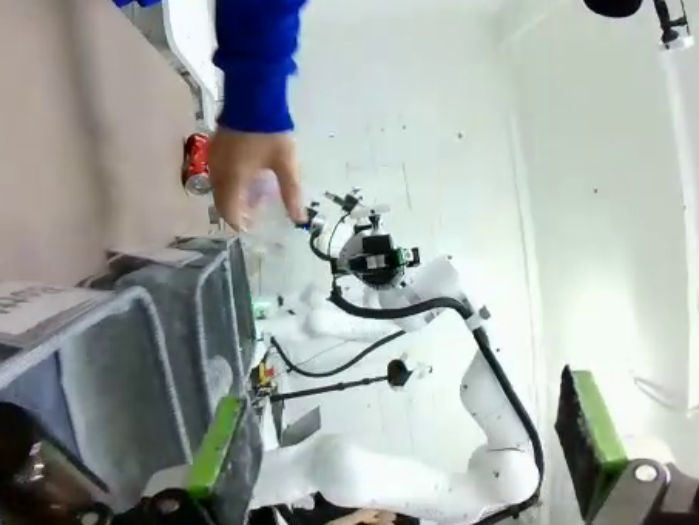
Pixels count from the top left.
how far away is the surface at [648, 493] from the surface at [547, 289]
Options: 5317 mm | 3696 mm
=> 3696 mm
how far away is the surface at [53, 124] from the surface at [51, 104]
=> 19 mm
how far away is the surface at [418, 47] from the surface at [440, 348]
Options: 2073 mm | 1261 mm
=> 2073 mm
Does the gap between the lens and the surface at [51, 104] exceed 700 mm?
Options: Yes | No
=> No
